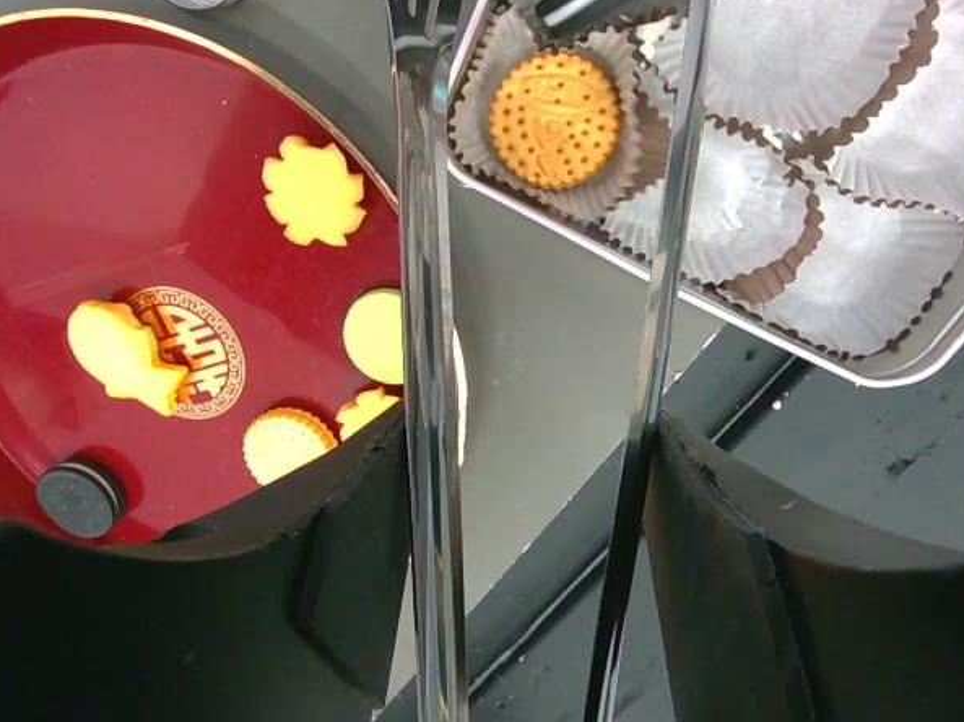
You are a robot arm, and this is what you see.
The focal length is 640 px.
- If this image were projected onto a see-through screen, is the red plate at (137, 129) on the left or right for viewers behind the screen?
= right
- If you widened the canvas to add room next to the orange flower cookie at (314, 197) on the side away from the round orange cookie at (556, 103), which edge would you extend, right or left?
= left
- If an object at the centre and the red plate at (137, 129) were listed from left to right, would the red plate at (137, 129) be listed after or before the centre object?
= before
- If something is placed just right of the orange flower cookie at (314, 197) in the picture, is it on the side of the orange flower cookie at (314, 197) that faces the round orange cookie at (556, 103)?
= yes
